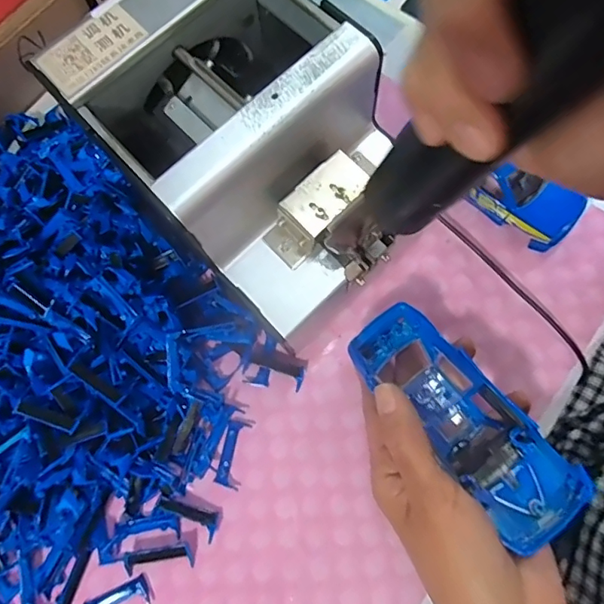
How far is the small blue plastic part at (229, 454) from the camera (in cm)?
31.0
